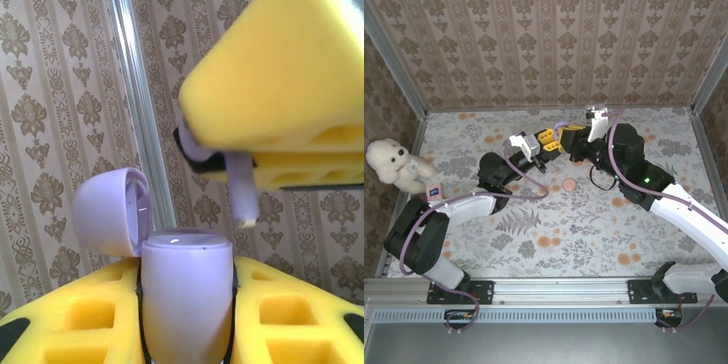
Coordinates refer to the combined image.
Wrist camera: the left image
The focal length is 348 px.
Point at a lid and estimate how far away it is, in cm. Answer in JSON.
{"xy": [112, 208], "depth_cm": 7.3}
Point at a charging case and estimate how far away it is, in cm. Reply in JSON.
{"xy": [185, 294], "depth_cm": 6.7}
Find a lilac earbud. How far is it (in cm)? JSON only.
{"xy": [243, 195], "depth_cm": 7.9}
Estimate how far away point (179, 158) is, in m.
0.807
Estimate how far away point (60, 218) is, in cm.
61.1
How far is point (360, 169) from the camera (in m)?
0.092
